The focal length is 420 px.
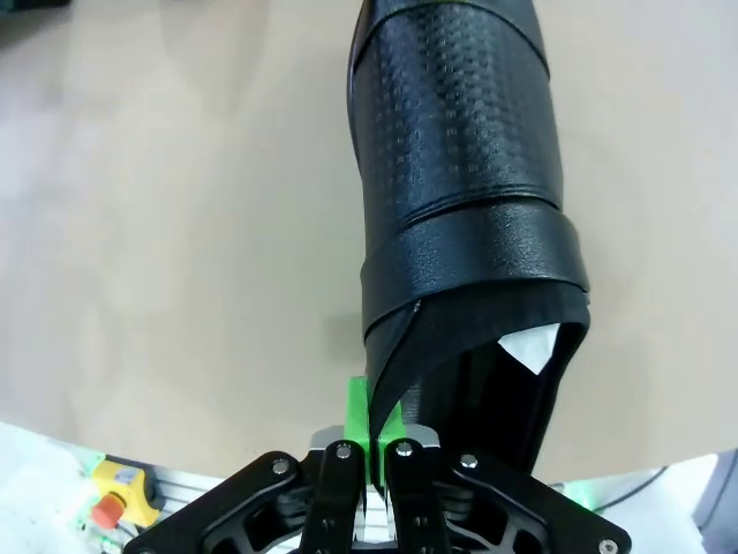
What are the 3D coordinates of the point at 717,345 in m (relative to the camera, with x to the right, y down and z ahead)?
(0.251, 0.043, 0.222)

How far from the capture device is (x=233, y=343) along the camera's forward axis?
9.89 inches

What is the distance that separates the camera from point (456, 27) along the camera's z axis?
11.3 centimetres

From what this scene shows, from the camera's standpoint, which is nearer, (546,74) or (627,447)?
(546,74)

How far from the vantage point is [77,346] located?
267 mm

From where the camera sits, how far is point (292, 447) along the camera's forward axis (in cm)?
26.7

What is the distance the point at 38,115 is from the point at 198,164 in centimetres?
15.7

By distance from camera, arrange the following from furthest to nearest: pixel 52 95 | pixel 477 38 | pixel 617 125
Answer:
pixel 52 95 > pixel 617 125 > pixel 477 38

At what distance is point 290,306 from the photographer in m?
0.24

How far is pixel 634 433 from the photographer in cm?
24.4

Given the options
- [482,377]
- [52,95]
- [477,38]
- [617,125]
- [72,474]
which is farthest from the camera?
[72,474]

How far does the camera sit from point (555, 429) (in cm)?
24.8

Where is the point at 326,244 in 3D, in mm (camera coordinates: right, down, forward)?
(-23, -23, 230)

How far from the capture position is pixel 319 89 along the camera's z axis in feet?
0.69

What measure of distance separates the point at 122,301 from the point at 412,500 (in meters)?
0.24

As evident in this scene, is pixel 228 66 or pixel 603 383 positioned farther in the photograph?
pixel 603 383

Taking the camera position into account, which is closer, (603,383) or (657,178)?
(657,178)

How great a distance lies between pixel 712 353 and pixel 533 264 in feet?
0.80

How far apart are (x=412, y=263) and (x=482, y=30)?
3.14 inches

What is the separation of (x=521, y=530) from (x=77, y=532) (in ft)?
2.05

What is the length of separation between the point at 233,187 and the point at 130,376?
16.1cm

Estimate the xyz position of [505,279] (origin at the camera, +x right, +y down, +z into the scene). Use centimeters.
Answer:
(3.5, -0.1, 10.2)

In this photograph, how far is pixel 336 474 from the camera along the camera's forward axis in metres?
0.10
